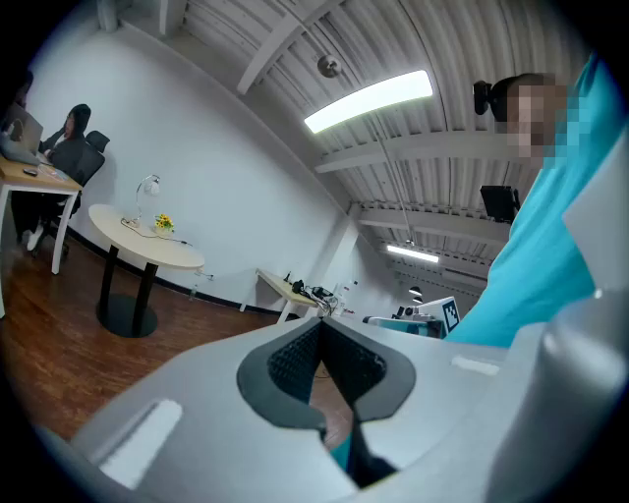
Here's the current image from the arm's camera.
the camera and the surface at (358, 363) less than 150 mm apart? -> Yes
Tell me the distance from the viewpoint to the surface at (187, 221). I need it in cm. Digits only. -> 150.5
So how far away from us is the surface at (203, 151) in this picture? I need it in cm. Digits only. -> 151.6
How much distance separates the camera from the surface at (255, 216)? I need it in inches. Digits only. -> 84.6
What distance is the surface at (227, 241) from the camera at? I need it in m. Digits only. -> 1.902
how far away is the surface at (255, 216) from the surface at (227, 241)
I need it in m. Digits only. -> 0.552
